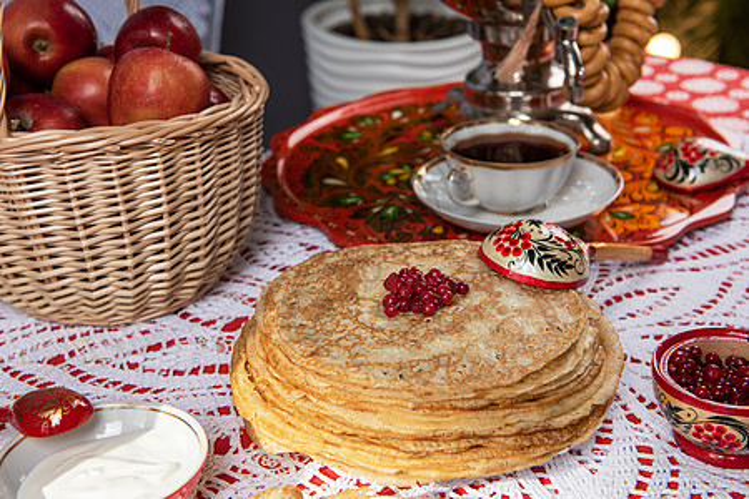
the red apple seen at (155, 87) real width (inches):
2.6
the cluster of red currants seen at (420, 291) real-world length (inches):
1.9
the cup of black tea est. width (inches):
3.6
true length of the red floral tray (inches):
15.6
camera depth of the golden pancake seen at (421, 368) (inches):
26.9
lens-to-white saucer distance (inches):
35.8
